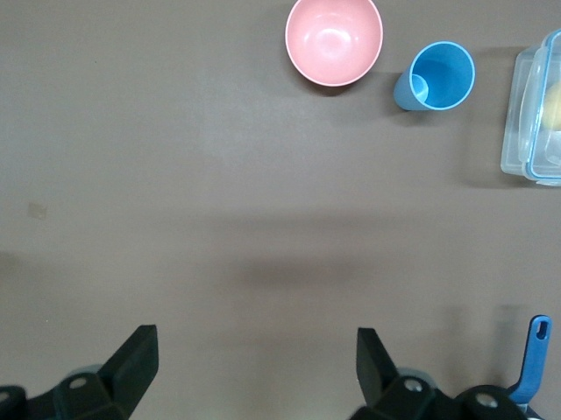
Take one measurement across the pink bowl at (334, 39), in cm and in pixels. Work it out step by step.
Physical size ≈ 13.6 cm
Opposite edges: (286, 43), (381, 43)
Size in the image = 381 - 286 = 95 px
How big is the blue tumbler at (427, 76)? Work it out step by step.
Physical size ≈ 9.2 cm
Opposite edges: (401, 76), (475, 76)
Size in the image = 475 - 401 = 74 px
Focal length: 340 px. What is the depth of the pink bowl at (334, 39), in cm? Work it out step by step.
Depth = focal length × physical size / size in the image = 340 × 13.6 / 95 = 48.7 cm
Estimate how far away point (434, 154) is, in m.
0.547
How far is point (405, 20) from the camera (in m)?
0.516
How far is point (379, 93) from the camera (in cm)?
53.2
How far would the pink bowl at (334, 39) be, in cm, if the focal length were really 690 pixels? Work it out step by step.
Depth = focal length × physical size / size in the image = 690 × 13.6 / 95 = 98.8 cm
